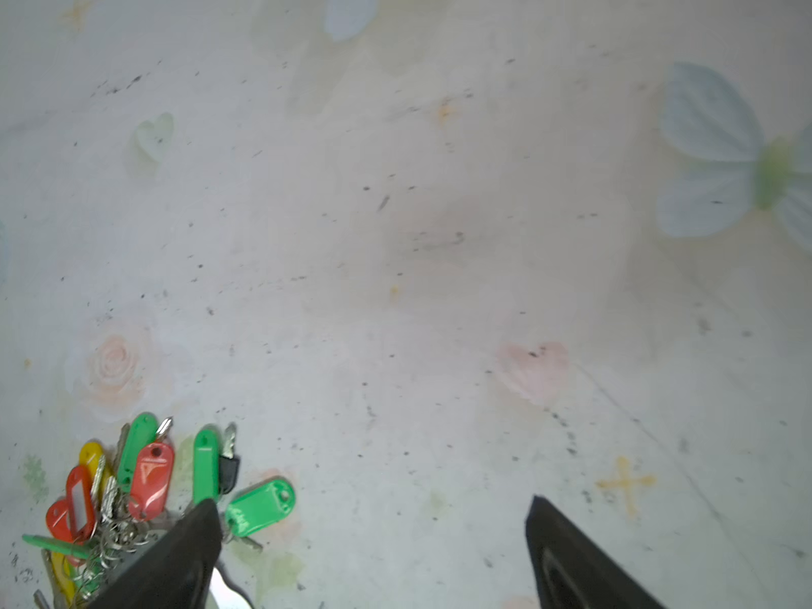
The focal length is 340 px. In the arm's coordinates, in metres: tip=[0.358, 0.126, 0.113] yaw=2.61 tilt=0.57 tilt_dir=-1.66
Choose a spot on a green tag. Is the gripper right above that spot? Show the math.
Green tag: pixel (265, 504)
Going straight down, the gripper lands at: (416, 422)
Offset right in the image: about -0.093 m
Offset up in the image: about -0.050 m
Image right, in the arm's axes = (cos(yaw), sin(yaw)) = (cos(2.61), sin(2.61)) = (-0.862, 0.507)
Image up, in the arm's axes = (-sin(yaw), cos(yaw)) = (-0.507, -0.862)
Move = offset right * image right + offset up * image up = -0.093 * (-0.862, 0.507) + (-0.050) * (-0.507, -0.862) = (0.106, -0.004) m
Goal = tip + move = (0.358, 0.126) + (0.106, -0.004) = (0.464, 0.122) m
Distance to move = sqrt(0.106^2 + (-0.004)^2) = 0.106 m
Lined up (within 0.02 m)? 0.106 >= 0.02, so no
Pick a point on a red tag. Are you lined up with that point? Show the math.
Red tag: pixel (156, 458)
Going straight down, the gripper lands at: (416, 422)
Offset right in the image: about -0.176 m
Offset up in the image: about -0.030 m
Image right, in the arm's axes = (cos(yaw), sin(yaw)) = (cos(2.61), sin(2.61)) = (-0.862, 0.507)
Image up, in the arm's axes = (-sin(yaw), cos(yaw)) = (-0.507, -0.862)
Move = offset right * image right + offset up * image up = -0.176 * (-0.862, 0.507) + (-0.030) * (-0.507, -0.862) = (0.167, -0.063) m
Goal = tip + move = (0.358, 0.126) + (0.167, -0.063) = (0.525, 0.063) m
Distance to move = sqrt(0.167^2 + (-0.063)^2) = 0.178 m
Lined up (within 0.02 m)? 0.178 >= 0.02, so no
